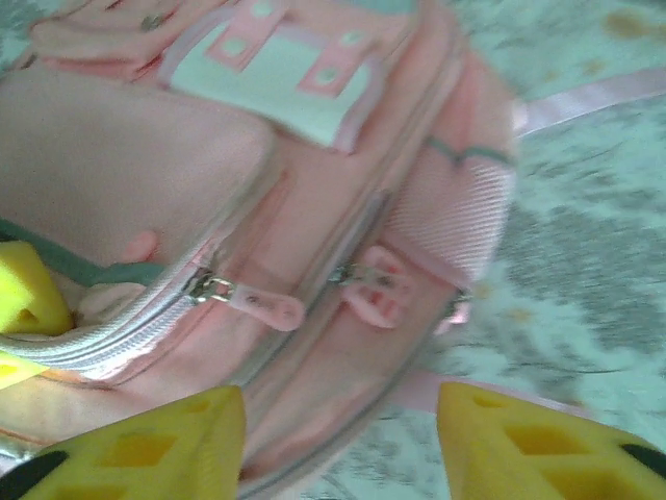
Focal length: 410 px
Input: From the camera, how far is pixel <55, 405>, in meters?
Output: Pixel <55, 405> sits about 0.161 m away.
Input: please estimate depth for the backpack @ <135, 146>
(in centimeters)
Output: It's about 20.0 cm away.
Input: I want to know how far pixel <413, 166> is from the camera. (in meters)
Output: The camera is 0.233 m from pixel <413, 166>.
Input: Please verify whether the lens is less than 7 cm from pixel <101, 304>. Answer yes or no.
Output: no
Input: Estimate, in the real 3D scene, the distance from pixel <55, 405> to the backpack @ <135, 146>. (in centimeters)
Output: Estimated: 12.1 cm.
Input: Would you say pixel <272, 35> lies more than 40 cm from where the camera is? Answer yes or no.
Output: no
